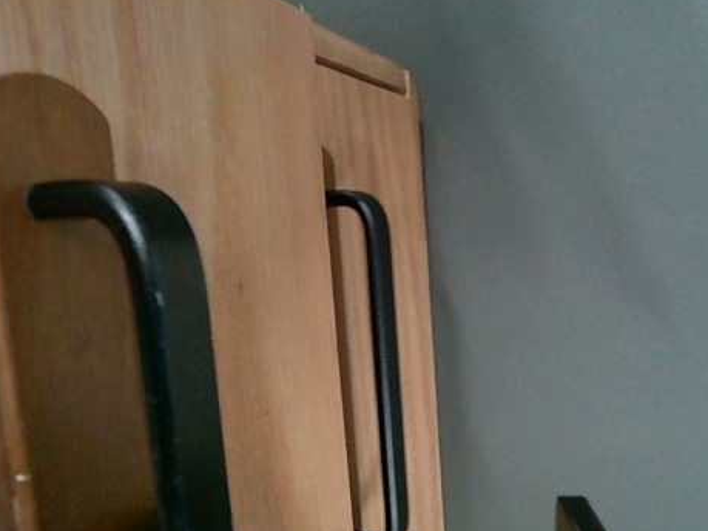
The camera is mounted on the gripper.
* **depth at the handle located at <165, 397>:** 5 inches
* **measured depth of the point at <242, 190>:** 8 inches
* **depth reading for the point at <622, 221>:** 13 inches
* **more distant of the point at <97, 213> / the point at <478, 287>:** the point at <478, 287>
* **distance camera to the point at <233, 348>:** 7 inches
